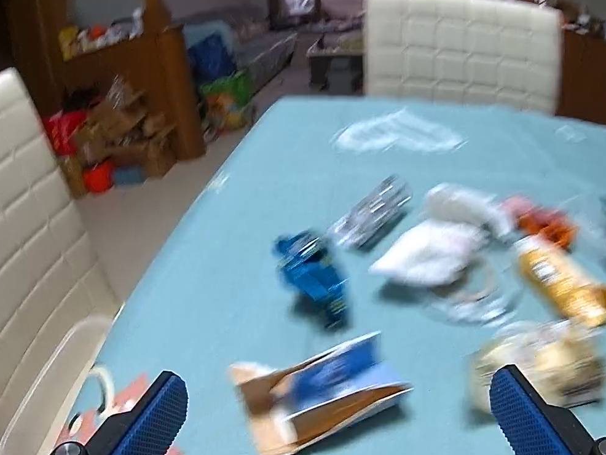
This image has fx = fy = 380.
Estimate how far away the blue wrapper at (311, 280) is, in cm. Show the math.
Physical size: about 3.1 cm
Edge pixels: (293, 288), (339, 269)
Size in pixels = sqrt((339 - 293)^2 + (288 - 269)^2) = 50 px
Distance from the camera = focal length * physical size / size in pixels = 380 * 3.1 / 50 = 23.6 cm
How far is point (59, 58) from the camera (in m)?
1.676
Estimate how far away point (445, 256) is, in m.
0.246
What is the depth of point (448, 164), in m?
0.404
